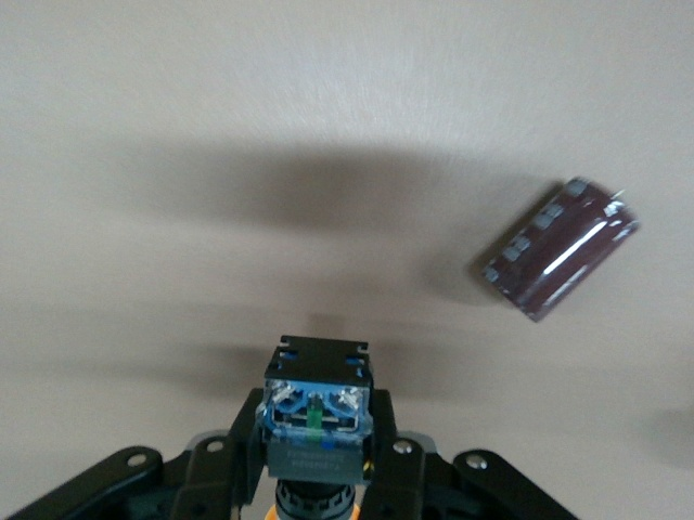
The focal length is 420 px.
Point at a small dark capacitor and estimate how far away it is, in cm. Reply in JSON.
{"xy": [583, 222], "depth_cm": 14.9}
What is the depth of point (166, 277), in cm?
18.3
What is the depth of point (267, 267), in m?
0.181
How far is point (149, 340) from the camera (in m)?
0.192
